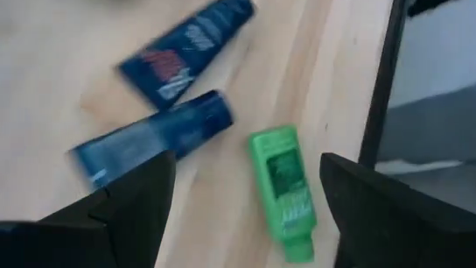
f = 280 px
| the bright green bottle at (283, 186) left/right of gripper | right |
| up-down alignment to the cap at (299, 246), tool frame | 10 cm down |
| the cap at (299, 246) forward separation from the gripper tips along the approach axis | 6 cm |
| required vertical TCP shift to the bright green bottle at (283, 186), wrist frame | 6 cm down |
| the cap at (299, 246) left/right of gripper | right |
